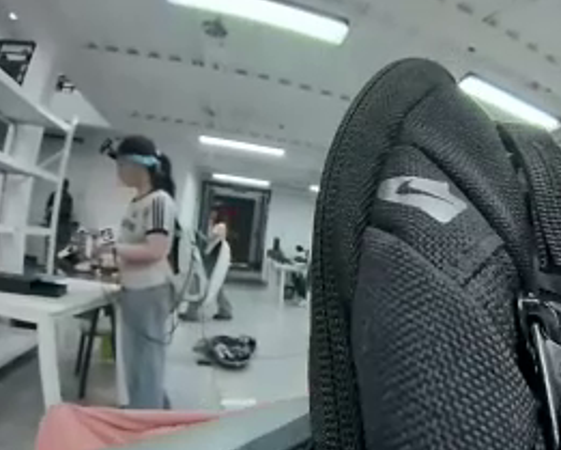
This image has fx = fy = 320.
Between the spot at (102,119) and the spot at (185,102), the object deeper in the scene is the spot at (102,119).
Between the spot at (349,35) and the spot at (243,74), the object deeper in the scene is the spot at (243,74).
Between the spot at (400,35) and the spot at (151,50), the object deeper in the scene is the spot at (151,50).
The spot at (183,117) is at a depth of 5.20 m.
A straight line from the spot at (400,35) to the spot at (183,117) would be 3.76 m long.
